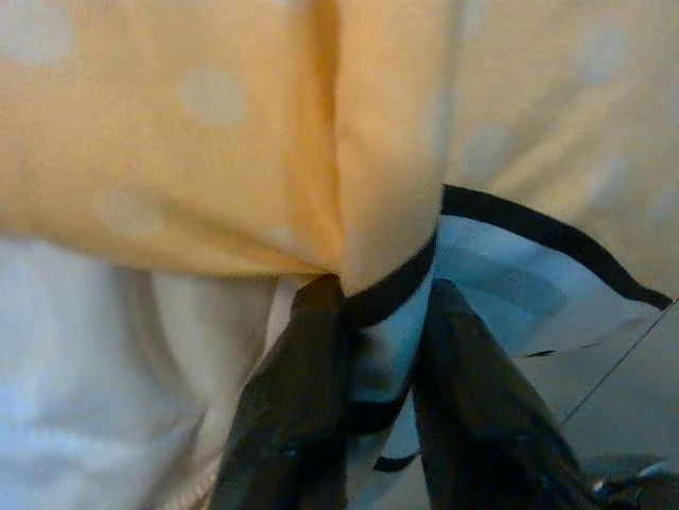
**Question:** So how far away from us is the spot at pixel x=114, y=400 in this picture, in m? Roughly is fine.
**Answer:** Approx. 0.10 meters.

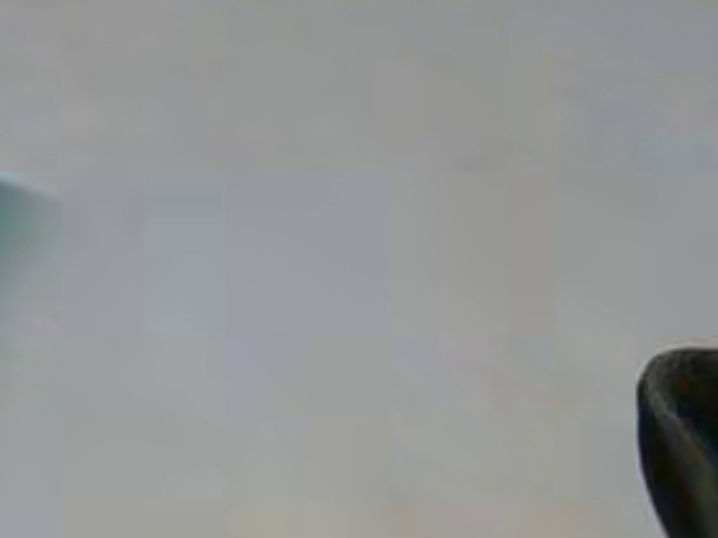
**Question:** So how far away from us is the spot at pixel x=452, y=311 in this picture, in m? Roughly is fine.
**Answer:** Approx. 0.40 meters.

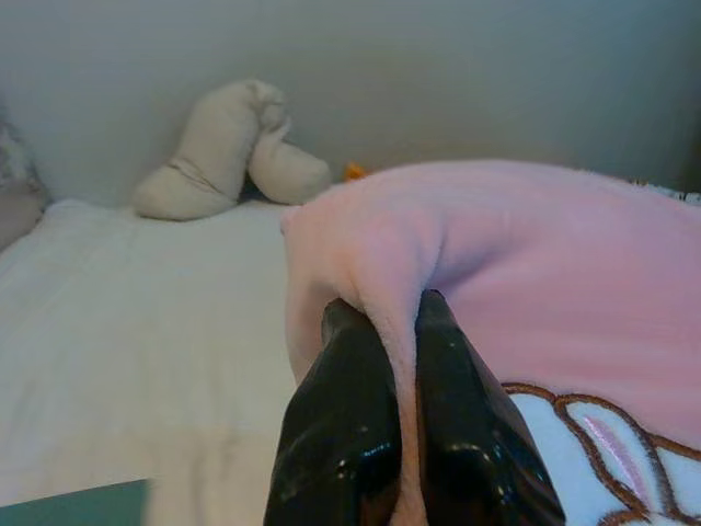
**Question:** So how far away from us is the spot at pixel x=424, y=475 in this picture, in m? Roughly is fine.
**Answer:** Approx. 0.06 meters.

